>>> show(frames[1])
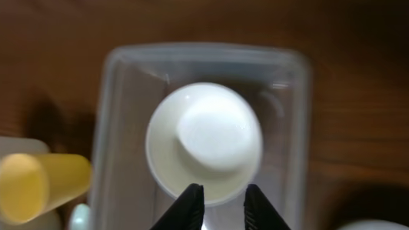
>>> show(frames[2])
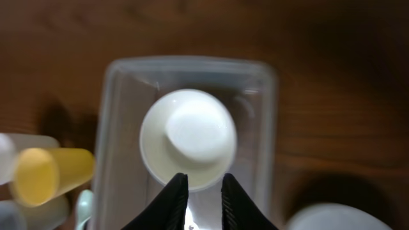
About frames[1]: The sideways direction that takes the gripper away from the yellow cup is right.
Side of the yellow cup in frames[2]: left.
